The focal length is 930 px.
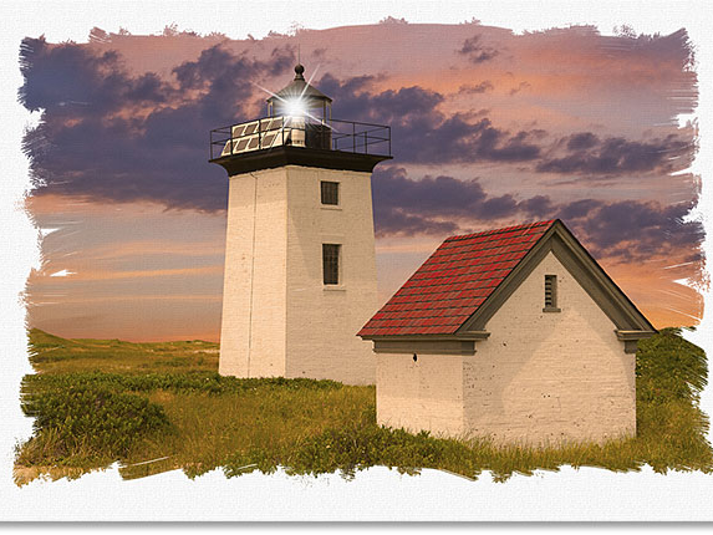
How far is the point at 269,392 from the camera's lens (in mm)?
27703

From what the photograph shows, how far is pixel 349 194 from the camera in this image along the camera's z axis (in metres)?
32.8

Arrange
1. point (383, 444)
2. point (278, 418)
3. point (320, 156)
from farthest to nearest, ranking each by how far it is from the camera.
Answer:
point (320, 156)
point (278, 418)
point (383, 444)

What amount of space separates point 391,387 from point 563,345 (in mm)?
3674

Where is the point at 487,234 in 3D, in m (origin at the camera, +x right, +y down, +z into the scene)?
(2.87, -0.72, 20.48)

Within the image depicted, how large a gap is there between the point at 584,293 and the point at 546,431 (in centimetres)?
303

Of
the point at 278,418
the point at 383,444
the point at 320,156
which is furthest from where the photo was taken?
the point at 320,156

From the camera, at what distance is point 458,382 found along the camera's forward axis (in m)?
17.9

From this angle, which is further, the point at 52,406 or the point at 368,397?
the point at 368,397

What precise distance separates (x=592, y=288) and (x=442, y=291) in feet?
10.5

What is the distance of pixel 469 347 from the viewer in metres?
17.9

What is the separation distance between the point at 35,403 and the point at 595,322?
11604 mm

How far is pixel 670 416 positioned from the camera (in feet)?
74.6

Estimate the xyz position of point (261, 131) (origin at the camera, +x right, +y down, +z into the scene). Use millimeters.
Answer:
(-3285, -4733, 32489)

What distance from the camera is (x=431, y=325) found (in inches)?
732

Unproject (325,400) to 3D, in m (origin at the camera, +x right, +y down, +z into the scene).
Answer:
(-0.86, 3.65, 25.72)

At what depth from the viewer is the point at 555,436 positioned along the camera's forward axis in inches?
745

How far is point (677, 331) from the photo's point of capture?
33432 millimetres

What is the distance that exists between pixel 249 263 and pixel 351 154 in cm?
521

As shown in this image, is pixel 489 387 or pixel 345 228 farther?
pixel 345 228

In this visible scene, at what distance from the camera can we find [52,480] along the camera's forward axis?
1598 cm

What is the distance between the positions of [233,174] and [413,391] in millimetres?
16422

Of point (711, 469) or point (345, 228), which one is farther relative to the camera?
point (345, 228)
